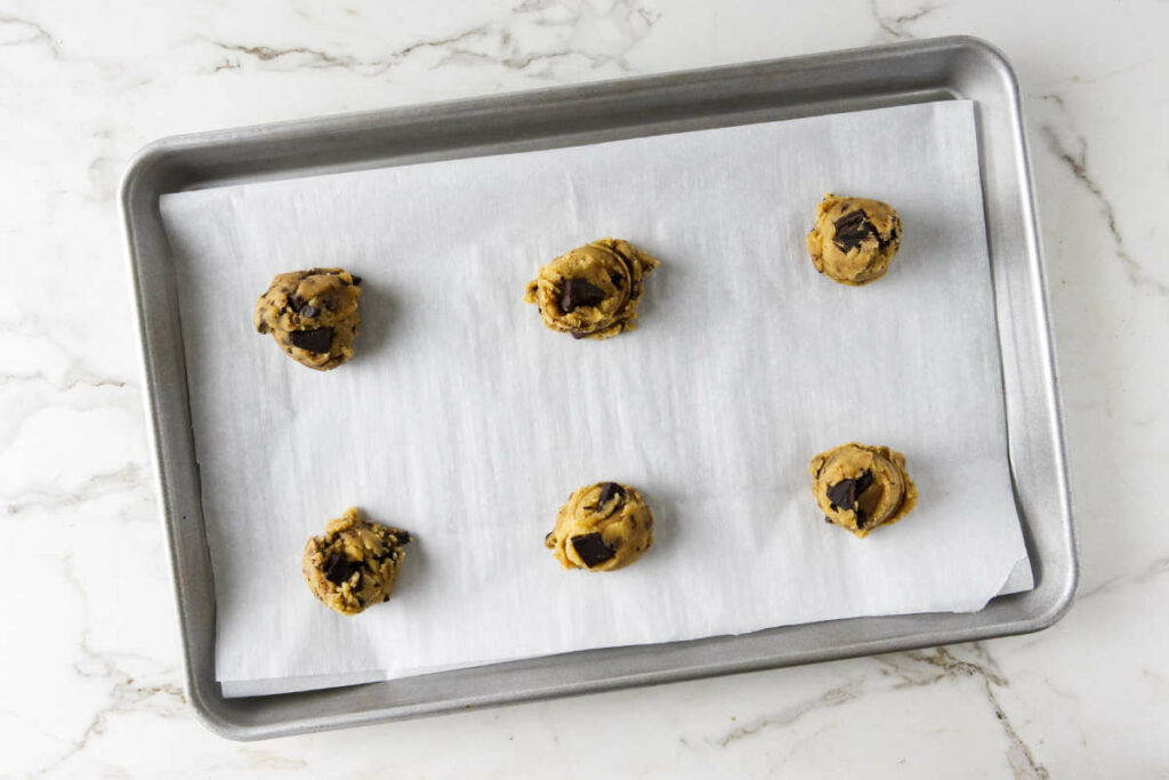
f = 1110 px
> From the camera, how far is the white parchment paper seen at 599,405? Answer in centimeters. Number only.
51.6
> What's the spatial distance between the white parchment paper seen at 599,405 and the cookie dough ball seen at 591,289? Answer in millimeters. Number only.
58
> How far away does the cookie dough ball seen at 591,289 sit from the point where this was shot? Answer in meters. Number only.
0.491
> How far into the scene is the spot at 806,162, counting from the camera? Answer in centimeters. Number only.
50.9
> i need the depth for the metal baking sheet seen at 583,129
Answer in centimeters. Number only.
51.9
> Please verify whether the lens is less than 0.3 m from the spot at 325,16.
No.
